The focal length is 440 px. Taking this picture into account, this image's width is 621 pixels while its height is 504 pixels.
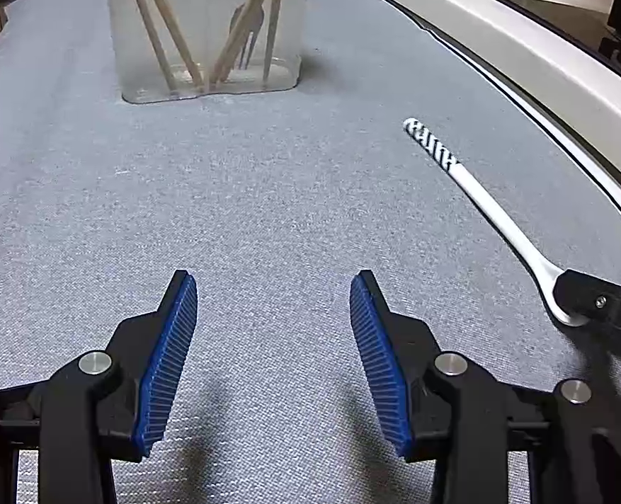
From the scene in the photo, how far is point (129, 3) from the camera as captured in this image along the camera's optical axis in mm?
242

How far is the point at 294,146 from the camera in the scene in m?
0.28

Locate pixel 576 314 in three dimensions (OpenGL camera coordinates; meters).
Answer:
(0.136, -0.038, -0.193)

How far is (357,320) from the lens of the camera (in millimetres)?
123

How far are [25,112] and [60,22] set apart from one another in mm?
216

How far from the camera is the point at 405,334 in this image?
9.8cm

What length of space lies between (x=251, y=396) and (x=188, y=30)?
246 millimetres

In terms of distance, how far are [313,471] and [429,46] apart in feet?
1.36

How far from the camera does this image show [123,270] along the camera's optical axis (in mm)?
195

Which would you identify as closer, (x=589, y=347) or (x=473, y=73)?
(x=589, y=347)

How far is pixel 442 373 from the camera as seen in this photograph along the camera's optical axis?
8.2 cm

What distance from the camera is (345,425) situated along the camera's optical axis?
161mm

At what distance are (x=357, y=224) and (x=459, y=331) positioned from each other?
80mm

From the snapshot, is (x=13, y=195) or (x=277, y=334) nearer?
(x=277, y=334)

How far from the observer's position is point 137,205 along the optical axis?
0.22 metres

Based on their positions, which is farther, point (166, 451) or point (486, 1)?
point (486, 1)

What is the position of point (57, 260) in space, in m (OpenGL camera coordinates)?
(-0.125, -0.009, -0.191)

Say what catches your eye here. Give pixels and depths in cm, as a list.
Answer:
- grey mat [203,206]: 23.0 cm
- fork [258,20]: 28.2 cm
- white counter [478,20]: 36.2 cm
